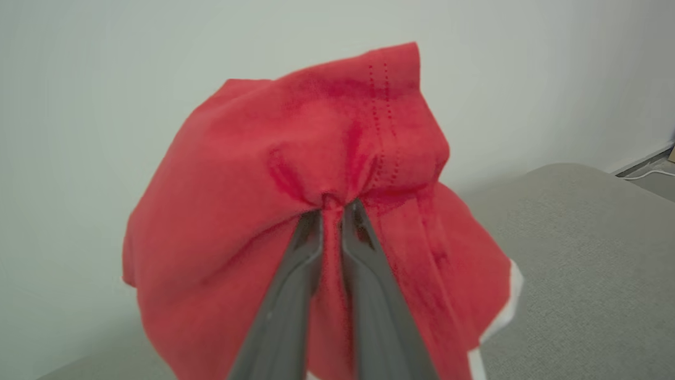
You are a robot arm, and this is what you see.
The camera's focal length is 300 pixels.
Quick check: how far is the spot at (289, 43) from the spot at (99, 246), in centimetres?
Approx. 41.4 cm.

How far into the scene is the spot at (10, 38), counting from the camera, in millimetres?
Approx. 292 mm.

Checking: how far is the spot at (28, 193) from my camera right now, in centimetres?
Approx. 37.5 cm.

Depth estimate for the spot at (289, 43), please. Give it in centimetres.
Approx. 40.1 cm.

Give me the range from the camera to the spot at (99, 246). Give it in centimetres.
Approx. 44.8 cm.

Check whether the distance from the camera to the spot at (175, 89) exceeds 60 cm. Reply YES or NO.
NO.

